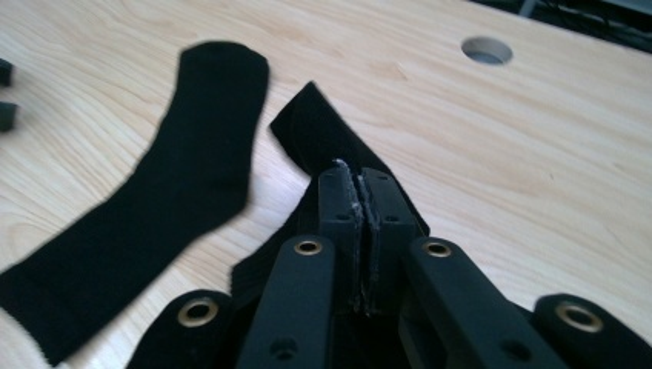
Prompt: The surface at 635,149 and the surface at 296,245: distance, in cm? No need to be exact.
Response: That's roughly 31 centimetres.

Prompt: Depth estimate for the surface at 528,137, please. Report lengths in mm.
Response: I'd say 262 millimetres.

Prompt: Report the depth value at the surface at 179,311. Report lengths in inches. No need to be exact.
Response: Close to 2 inches.

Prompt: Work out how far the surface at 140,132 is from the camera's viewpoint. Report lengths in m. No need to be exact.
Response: Depth: 0.27 metres.

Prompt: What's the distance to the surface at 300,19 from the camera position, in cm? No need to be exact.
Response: 37 centimetres from the camera.

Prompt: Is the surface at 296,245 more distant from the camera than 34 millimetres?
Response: yep

